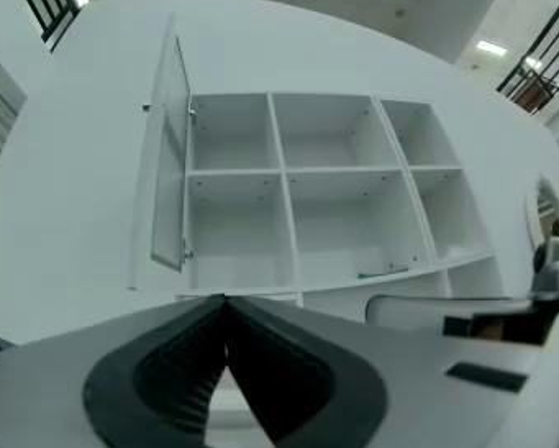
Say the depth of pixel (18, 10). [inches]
Estimated at 22.8 in.
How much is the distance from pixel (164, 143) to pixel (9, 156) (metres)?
Around 1.210 m.
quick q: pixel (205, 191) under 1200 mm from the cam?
yes
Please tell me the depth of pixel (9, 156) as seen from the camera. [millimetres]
The depth is 762 mm.
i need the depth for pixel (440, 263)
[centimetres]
Around 70.0 cm.
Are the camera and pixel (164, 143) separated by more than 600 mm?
no
